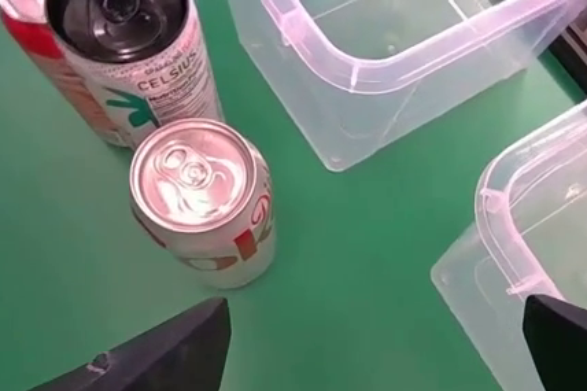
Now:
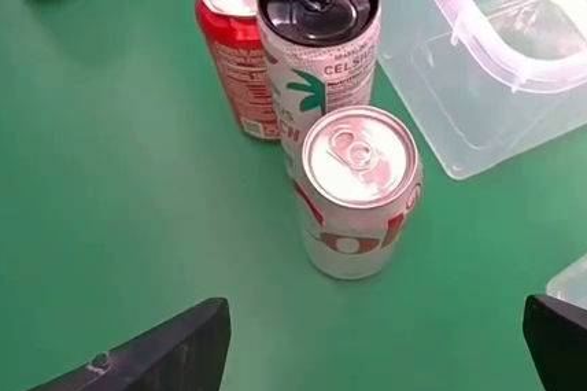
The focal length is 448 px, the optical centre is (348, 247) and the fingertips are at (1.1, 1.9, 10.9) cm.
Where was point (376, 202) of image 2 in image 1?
[215, 223]
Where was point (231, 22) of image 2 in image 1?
[40, 30]
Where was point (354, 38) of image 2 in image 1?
[164, 48]
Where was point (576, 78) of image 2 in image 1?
[411, 75]
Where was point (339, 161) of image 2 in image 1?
[172, 182]
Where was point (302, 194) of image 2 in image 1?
[141, 219]
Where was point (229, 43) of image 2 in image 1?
[45, 52]
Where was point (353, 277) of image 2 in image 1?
[232, 286]
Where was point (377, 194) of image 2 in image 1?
[217, 213]
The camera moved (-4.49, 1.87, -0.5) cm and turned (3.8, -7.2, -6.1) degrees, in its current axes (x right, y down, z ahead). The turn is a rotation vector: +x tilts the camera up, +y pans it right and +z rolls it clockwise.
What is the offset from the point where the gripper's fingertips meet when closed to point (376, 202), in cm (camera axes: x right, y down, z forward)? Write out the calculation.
In image 1: (215, 223)
Lens distortion: small
Corrected for the turn = (215, 223) rotated by (-3.8, 7.2, 6.1) degrees = (276, 242)
Shift in x = 276 - 376 = -100 px
Pixels from centre = 276 - 348 = -72 px
Depth = (focal length * move right - pixels from centre * move ahead) / shift = (448 * (-4.49) - (-72) * (-0.5)) / (-100) = (-2011.52 - 36) / (-100) = -2047.52 / (-100) = 20.5 cm
Right of the camera = (x - centre x) * depth / focal length = (376 - 348) * 20.5 / 448 = 1.3 cm
Down from the camera = (y - centre y) * depth / focal length = (202 - 247) * 20.5 / 448 = -2.1 cm
From the fingertips = (right, down, depth) - fingertips = (1.3, -2.1, 20.5) - (1.1, 1.9, 10.9) = (0.2, -4.0, 9.6) cm
Would closing now pinch that exact spot? no
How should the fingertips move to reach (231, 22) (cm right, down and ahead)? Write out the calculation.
In image 1: (40, 30)
Lens distortion: small
Corrected for the turn = (40, 30) rotated by (-3.8, 7.2, 6.1) degrees = (144, 54)
Shift in x = 144 - 231 = -87 px
Pixels from centre = 144 - 348 = -204 px
Depth = (focal length * move right - pixels from centre * move ahead) / shift = (448 * (-4.49) - (-204) * (-0.5)) / (-87) = (-2011.52 - 102) / (-87) = -2113.52 / (-87) = 24.3 cm
Right of the camera = (x - centre x) * depth / focal length = (231 - 348) * 24.3 / 448 = -6.3 cm
Down from the camera = (y - centre y) * depth / focal length = (22 - 247) * 24.3 / 448 = -12.2 cm
From the fingertips = (right, down, depth) - fingertips = (-6.3, -12.2, 24.3) - (1.1, 1.9, 10.9) = (-7.4, -14.1, 13.4) cm
Would closing now pinch that exact spot? no
